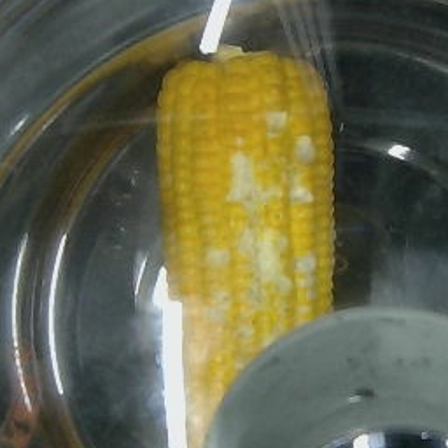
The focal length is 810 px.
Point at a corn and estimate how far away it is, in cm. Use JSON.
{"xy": [245, 140], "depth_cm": 21.8}
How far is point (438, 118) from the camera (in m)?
0.255
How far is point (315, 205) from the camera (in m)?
0.229
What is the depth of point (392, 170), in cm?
27.0
